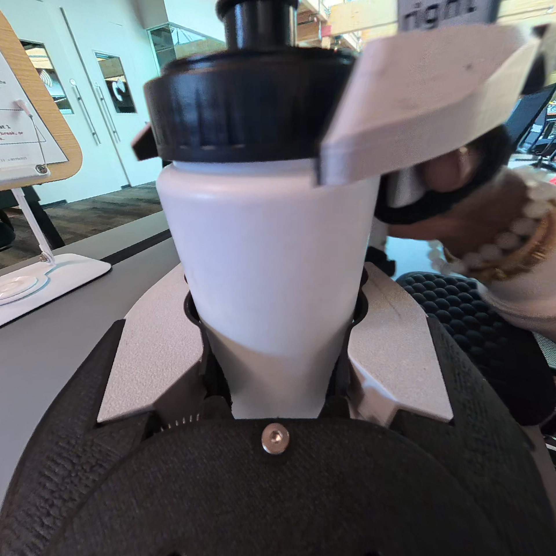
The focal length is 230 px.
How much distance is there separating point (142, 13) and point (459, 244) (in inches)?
258.37

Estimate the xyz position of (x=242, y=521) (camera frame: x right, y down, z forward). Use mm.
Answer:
(-6, 41, 39)

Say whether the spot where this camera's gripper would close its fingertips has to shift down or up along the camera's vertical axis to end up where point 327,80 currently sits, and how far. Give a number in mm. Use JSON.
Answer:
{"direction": "up", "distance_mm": 28}

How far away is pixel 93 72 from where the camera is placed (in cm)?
368.4

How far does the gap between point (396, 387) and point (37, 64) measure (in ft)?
17.544

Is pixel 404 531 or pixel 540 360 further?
pixel 540 360

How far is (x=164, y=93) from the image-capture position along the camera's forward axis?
4.9 centimetres

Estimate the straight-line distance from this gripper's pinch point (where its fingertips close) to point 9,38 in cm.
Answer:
50.4

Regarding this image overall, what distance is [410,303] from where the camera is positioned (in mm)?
92

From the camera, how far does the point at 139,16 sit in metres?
4.099

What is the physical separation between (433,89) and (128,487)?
8.6cm

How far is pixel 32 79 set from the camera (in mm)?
330

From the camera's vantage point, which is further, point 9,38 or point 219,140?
point 9,38

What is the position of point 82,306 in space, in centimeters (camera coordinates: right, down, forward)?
(-26.9, 3.9, 32.2)

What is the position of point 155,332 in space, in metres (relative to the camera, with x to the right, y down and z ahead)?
(-0.042, 0.019, 0.080)

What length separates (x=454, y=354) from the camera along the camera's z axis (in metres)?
0.072

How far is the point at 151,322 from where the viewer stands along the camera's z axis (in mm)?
84

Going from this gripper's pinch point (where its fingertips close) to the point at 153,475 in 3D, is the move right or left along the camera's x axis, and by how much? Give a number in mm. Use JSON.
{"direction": "left", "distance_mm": 23}

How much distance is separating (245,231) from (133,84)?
19.800 ft

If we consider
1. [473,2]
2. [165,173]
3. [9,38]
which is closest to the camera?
[165,173]

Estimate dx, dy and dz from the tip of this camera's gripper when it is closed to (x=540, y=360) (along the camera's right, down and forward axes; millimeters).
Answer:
(220, 79, 51)

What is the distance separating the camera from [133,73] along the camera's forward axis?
13.748 ft

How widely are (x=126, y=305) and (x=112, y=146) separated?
17.181 feet

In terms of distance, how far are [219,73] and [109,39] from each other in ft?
19.647

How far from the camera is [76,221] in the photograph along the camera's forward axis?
2.968m

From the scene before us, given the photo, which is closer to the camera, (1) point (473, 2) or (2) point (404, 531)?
(2) point (404, 531)

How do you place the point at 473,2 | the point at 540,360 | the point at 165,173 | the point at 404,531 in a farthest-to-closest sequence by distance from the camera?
the point at 540,360, the point at 473,2, the point at 165,173, the point at 404,531
